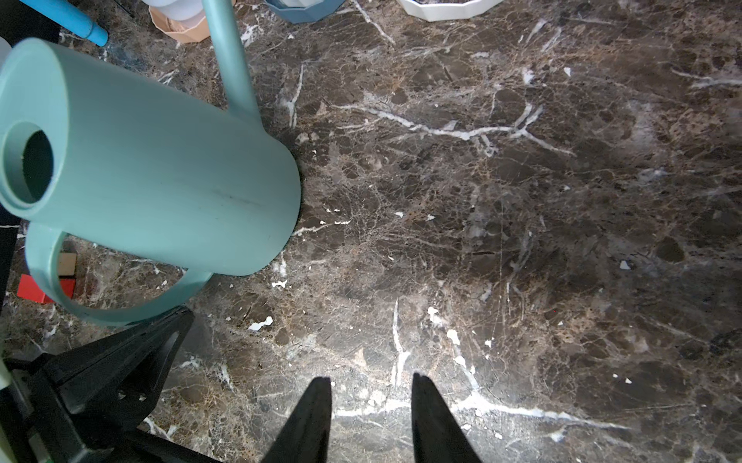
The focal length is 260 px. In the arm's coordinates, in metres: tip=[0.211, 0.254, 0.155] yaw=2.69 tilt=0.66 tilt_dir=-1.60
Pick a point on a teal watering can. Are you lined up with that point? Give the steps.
Teal watering can: at (143, 171)
Where the gripper would land if it went straight down: (418, 319)
Error right in the picture ≈ -0.148 m
Error up in the picture ≈ 0.095 m
Picture right, in the arm's axes = (cos(yaw), sin(yaw)) = (cos(2.69), sin(2.69)) = (-0.900, 0.436)
Picture up, in the arm's axes = (-sin(yaw), cos(yaw)) = (-0.436, -0.900)
Move = error right × picture right + error up × picture up = -0.148 × (-0.900, 0.436) + 0.095 × (-0.436, -0.900) = (0.092, -0.150) m
New position = tip + move = (0.211, 0.254) + (0.092, -0.150) = (0.303, 0.104) m
Distance to move = √(0.092² + (-0.150)²) = 0.176 m
Lined up (within 0.02 m)? 0.176 ≥ 0.02, so no
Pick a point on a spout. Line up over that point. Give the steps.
Spout: at (220, 16)
Where the gripper would land if it went straight down: (418, 319)
Error right in the picture ≈ -0.116 m
Error up in the picture ≈ 0.200 m
Picture right, in the arm's axes = (cos(yaw), sin(yaw)) = (cos(2.69), sin(2.69)) = (-0.900, 0.436)
Picture up, in the arm's axes = (-sin(yaw), cos(yaw)) = (-0.436, -0.900)
Move = error right × picture right + error up × picture up = -0.116 × (-0.900, 0.436) + 0.200 × (-0.436, -0.900) = (0.017, -0.231) m
New position = tip + move = (0.211, 0.254) + (0.017, -0.231) = (0.228, 0.023) m
Distance to move = √(0.017² + (-0.231)²) = 0.232 m
Lined up before the move (within 0.02 m)? 0.232 ≥ 0.02, so no
